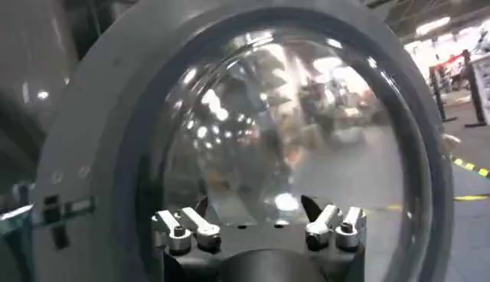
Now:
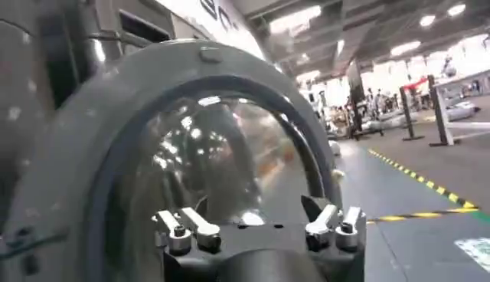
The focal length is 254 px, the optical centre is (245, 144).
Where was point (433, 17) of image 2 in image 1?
out of view
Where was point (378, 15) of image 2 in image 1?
out of view
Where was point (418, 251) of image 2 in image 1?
[464, 236]
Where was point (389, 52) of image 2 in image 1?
[414, 31]
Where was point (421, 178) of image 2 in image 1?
[458, 160]
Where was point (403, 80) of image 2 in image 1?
[432, 59]
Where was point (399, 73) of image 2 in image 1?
[426, 53]
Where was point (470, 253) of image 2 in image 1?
out of view
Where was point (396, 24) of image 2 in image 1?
[422, 0]
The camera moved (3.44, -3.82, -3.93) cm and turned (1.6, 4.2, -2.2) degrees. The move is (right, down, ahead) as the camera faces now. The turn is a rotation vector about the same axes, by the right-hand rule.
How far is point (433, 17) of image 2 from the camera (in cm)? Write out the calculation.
Same point in image 1: out of view, so can't triangulate
Depth by eye: about 702.4 cm
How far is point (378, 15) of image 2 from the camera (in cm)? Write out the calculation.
Same point in image 1: out of view, so can't triangulate
Depth by eye: about 732.8 cm
